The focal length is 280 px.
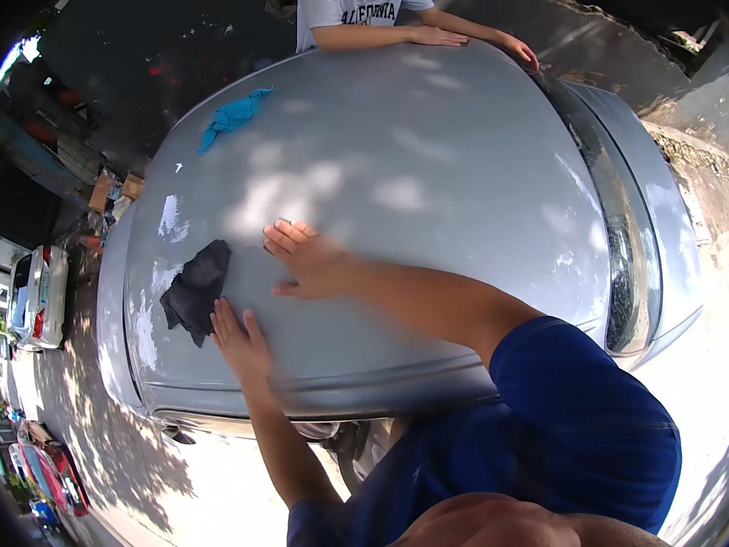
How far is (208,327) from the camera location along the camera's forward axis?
1.677 ft

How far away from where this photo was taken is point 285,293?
1.511ft

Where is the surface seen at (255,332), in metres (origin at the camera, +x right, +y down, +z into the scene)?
(-0.192, 0.103, 0.462)

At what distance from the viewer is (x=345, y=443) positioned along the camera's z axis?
3.052ft

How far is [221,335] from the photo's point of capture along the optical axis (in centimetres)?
48.2

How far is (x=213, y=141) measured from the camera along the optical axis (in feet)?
2.05

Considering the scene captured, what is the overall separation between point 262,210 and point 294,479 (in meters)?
0.50

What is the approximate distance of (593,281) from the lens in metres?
0.42

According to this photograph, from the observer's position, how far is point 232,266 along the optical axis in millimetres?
527

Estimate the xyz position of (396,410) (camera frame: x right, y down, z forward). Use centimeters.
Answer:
(5.6, 24.9, 46.7)

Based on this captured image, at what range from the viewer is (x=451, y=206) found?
18.03 inches

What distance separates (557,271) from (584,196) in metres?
0.18

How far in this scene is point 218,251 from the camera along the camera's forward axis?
53.6 cm

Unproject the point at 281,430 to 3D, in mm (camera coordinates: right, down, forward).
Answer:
(-142, 261, 404)
